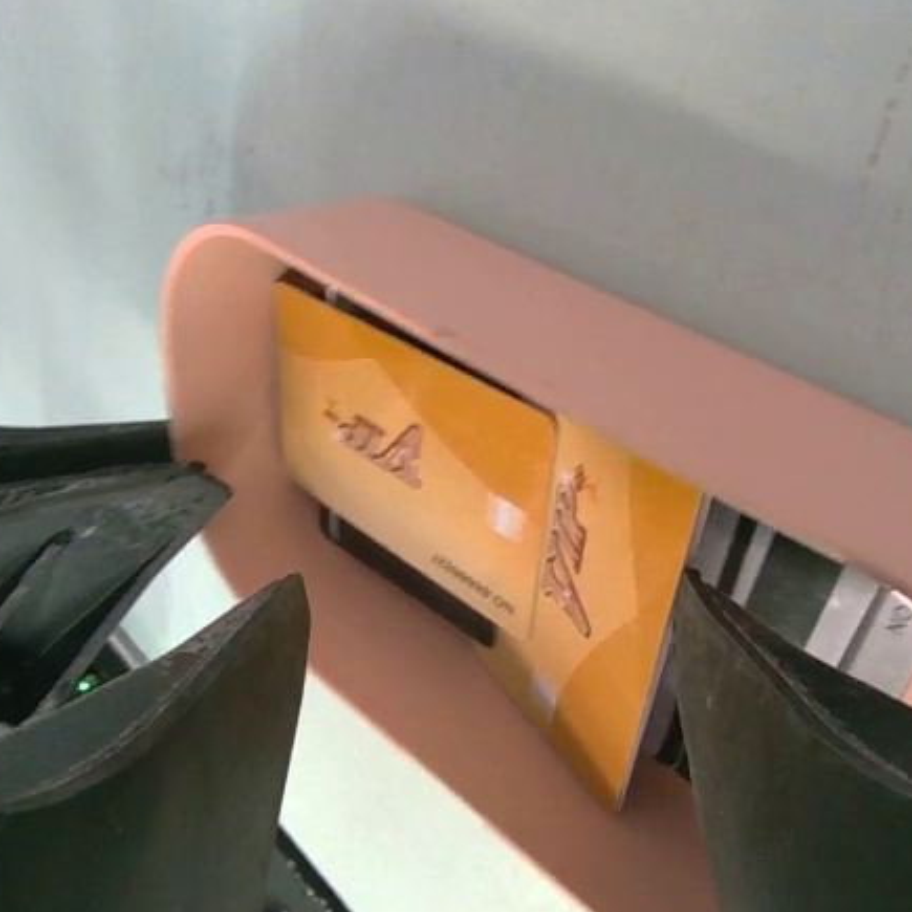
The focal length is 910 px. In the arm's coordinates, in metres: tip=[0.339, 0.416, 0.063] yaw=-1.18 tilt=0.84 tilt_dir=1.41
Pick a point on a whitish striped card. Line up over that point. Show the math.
Whitish striped card: pixel (837, 609)
Spot straight below the gripper: (580, 539)
Offset right in the image ≈ 0.046 m
Offset up in the image ≈ 0.003 m
Image right, in the arm's axes = (cos(yaw), sin(yaw)) = (cos(-1.18), sin(-1.18)) = (0.381, -0.925)
Image up, in the arm's axes = (-sin(yaw), cos(yaw)) = (0.925, 0.381)
Move = offset right * image right + offset up * image up = 0.046 * (0.381, -0.925) + 0.003 * (0.925, 0.381) = (0.020, -0.041) m
Goal = tip + move = (0.339, 0.416) + (0.020, -0.041) = (0.359, 0.375) m
Length of the move = sqrt(0.020^2 + (-0.041)^2) = 0.046 m
Already lined up (within 0.02 m)? 0.046 >= 0.02, so no
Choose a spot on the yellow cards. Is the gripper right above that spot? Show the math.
Yellow cards: pixel (439, 462)
Spot straight below the gripper: (580, 539)
Offset right in the image ≈ -0.038 m
Offset up in the image ≈ 0.003 m
Image right, in the arm's axes = (cos(yaw), sin(yaw)) = (cos(-1.18), sin(-1.18)) = (0.381, -0.925)
Image up, in the arm's axes = (-sin(yaw), cos(yaw)) = (0.925, 0.381)
Move = offset right * image right + offset up * image up = -0.038 * (0.381, -0.925) + 0.003 * (0.925, 0.381) = (-0.012, 0.036) m
Goal = tip + move = (0.339, 0.416) + (-0.012, 0.036) = (0.327, 0.452) m
Length of the move = sqrt((-0.012)^2 + 0.036^2) = 0.038 m
Lined up (within 0.02 m)? 0.038 >= 0.02, so no
